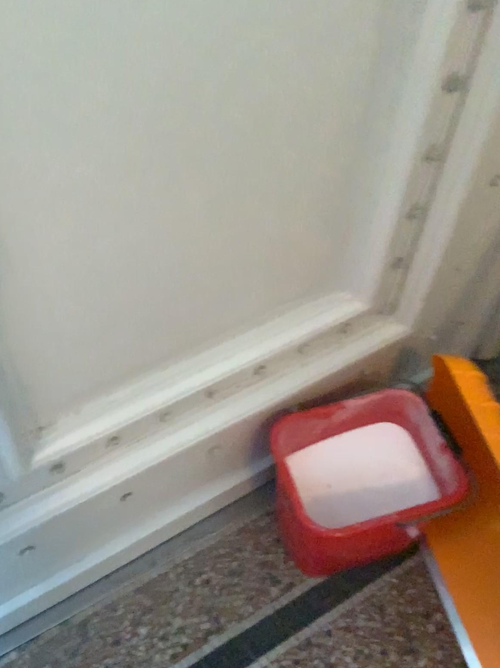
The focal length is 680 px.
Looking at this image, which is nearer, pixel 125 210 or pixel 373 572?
pixel 125 210

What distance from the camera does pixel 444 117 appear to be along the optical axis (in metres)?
0.93

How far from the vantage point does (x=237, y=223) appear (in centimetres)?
85

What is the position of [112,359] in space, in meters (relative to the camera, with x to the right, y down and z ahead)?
(-0.18, 0.03, 0.90)

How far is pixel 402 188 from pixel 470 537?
674 mm

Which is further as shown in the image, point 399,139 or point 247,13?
point 399,139

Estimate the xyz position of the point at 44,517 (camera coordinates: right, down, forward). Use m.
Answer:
(-0.31, 0.28, 1.02)

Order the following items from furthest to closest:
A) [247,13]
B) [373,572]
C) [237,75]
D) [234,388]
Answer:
[373,572] > [234,388] > [237,75] > [247,13]

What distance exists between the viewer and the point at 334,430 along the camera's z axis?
1.24m

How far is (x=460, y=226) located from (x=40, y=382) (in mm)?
720

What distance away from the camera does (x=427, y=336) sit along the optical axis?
1400mm

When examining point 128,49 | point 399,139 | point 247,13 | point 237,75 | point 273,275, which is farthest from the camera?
point 273,275

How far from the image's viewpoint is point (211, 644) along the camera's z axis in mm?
1194

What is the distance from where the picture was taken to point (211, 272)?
891 millimetres

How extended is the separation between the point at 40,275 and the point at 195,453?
53cm

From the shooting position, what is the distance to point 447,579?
1279 millimetres

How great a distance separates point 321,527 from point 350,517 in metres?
0.06

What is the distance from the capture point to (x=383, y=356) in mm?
1351

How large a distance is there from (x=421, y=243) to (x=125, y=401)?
532mm

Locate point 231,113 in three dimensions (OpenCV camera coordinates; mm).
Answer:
(-20, -232, 725)

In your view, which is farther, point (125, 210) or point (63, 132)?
point (125, 210)

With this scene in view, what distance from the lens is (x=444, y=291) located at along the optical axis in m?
1.29

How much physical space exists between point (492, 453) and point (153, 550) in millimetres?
644
